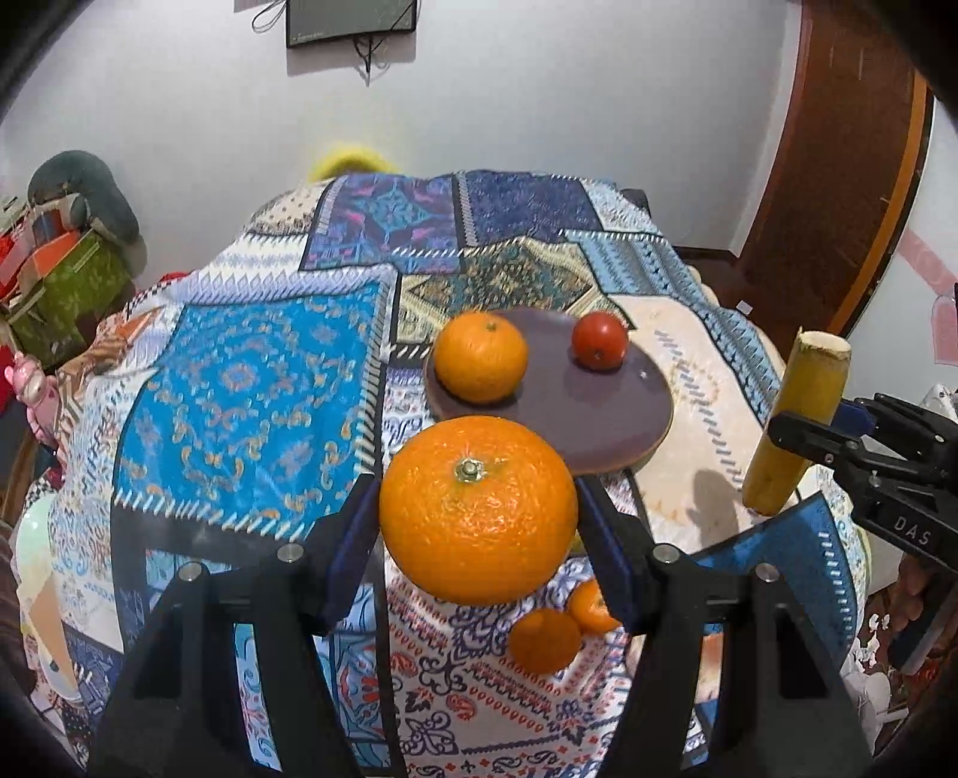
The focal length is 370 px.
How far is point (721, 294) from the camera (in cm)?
157.3
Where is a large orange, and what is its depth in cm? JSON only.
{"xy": [477, 498], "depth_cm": 9.4}
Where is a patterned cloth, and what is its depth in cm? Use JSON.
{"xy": [270, 374], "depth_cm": 27.2}
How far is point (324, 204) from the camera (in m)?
0.43
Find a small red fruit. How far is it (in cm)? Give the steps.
Location: (600, 339)
Opposite edges: (600, 311), (600, 370)
Size in the image = 370 - 311 = 59 px
Actual size ≈ 4.9 cm
Distance = focal length * actual size / size in the image = 370 * 4.9 / 59 = 30.7 cm
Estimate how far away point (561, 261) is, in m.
0.43
